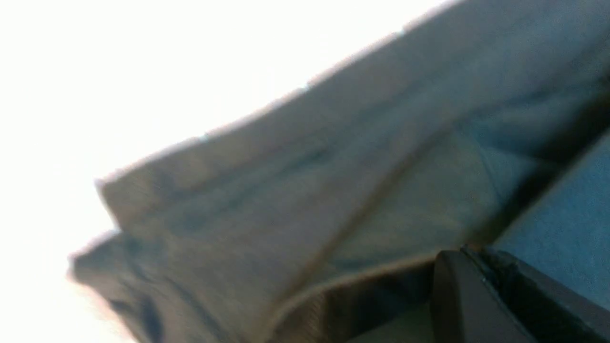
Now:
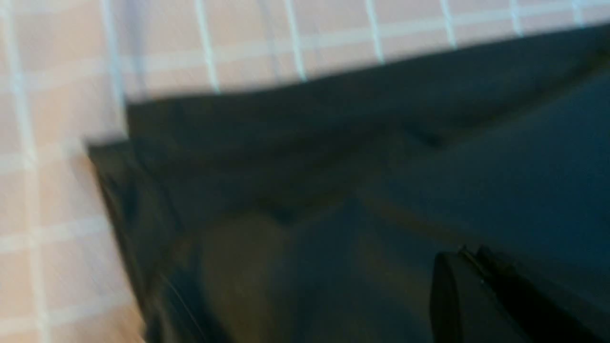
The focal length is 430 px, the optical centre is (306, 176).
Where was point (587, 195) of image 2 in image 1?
out of view
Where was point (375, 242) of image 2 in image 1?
hidden
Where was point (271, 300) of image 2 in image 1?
out of view
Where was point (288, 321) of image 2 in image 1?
out of view
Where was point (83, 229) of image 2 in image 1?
out of view
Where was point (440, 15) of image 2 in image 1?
out of view
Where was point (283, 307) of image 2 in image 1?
out of view
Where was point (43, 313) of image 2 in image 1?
out of view
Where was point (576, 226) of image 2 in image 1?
out of view
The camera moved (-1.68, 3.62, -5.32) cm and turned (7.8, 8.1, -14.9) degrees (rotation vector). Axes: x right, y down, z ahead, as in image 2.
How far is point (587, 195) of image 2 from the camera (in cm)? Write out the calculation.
Match in image 1: out of view, so can't triangulate
Estimated depth ≈ 26.1 cm
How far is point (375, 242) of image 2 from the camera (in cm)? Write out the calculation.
Match in image 1: hidden, so can't triangulate
Estimated depth ≈ 22.8 cm
